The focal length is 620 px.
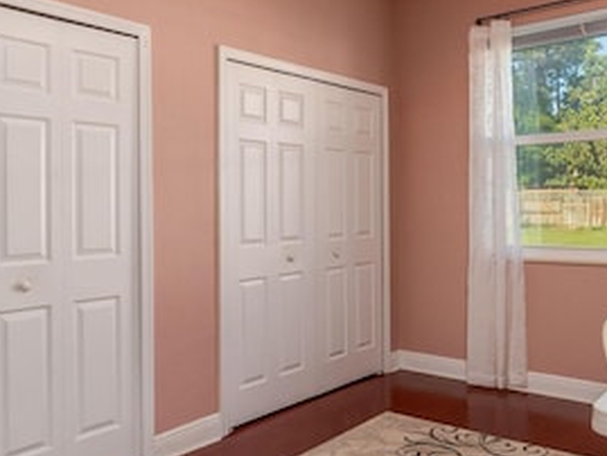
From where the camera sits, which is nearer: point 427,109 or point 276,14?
point 276,14

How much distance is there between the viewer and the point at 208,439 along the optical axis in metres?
3.36

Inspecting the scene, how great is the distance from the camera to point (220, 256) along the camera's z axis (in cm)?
344

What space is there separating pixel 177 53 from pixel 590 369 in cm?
304

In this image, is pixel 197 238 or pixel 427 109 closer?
pixel 197 238

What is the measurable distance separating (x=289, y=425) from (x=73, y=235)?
1617mm

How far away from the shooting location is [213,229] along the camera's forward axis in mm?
3426

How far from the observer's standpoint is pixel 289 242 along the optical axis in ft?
12.7

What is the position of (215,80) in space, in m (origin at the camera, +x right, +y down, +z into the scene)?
(-0.46, -0.81, 3.39)

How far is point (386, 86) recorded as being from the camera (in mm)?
4575

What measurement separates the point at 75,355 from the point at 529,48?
3.30 m

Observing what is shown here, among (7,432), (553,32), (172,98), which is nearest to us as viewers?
(7,432)

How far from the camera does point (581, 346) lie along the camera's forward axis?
381 cm

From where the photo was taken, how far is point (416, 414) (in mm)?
3666

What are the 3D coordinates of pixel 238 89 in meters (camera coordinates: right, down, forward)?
(-0.36, -0.79, 3.52)

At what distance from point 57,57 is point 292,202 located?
5.31 feet

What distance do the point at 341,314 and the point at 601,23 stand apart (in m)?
2.51

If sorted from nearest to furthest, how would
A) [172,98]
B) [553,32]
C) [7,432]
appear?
[7,432], [172,98], [553,32]

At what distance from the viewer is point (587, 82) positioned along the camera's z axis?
3810 mm

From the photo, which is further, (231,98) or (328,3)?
(328,3)

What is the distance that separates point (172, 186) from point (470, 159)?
2.07m

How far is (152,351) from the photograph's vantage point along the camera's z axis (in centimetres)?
312

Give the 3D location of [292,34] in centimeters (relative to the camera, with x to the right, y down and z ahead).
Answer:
(-6, -120, 384)
